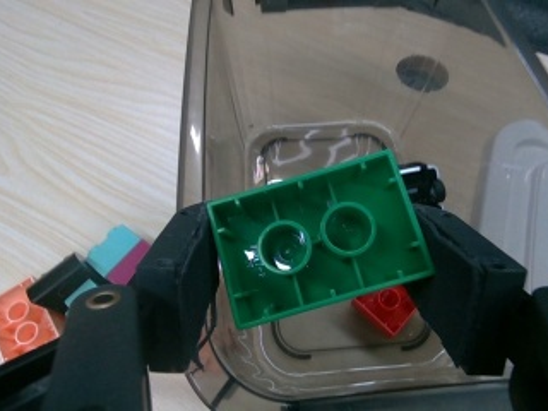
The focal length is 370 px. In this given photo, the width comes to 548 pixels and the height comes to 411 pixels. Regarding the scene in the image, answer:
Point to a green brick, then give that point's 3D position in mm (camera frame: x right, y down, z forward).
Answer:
(319, 240), at (10, 8, 84)

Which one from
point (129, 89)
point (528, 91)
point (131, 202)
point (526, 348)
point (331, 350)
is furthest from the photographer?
point (129, 89)

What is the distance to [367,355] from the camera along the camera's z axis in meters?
0.231

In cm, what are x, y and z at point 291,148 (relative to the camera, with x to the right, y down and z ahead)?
(1.5, -4.7, 30.7)

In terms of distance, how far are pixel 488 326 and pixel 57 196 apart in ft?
1.006

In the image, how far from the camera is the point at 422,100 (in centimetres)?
32.7

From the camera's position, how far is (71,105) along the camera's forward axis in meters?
0.336

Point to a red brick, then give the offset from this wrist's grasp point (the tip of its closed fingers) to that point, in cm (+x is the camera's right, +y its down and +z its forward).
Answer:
(382, 307), offset (5.6, 5.5, 11.2)

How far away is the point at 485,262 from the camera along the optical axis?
0.224 feet

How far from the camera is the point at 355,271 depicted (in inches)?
3.27

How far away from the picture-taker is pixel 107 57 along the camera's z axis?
14.37 inches

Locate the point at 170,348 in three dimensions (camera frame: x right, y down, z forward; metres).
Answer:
(-0.020, 0.027, 0.071)

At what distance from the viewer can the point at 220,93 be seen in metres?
0.198

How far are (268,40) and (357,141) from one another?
0.359 feet

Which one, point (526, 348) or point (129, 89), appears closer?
point (526, 348)

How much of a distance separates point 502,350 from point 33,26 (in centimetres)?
48.6

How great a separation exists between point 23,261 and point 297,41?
249 mm

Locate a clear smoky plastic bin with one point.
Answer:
(259,88)

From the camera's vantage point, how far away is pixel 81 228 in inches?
10.92

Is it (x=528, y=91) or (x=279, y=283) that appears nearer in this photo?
(x=279, y=283)
